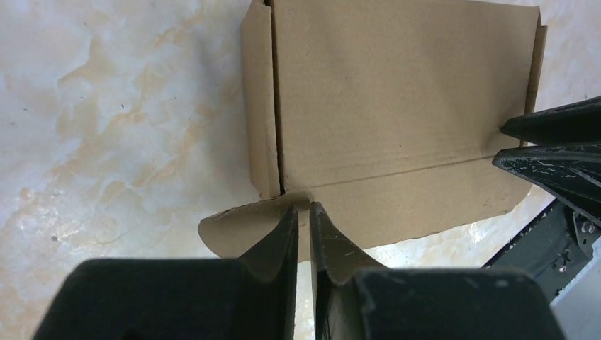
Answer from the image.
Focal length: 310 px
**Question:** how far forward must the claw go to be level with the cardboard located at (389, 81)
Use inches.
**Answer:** 2.0

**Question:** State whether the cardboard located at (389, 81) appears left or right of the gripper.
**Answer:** right

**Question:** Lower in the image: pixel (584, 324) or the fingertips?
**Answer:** pixel (584, 324)

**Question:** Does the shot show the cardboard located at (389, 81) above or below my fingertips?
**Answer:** above

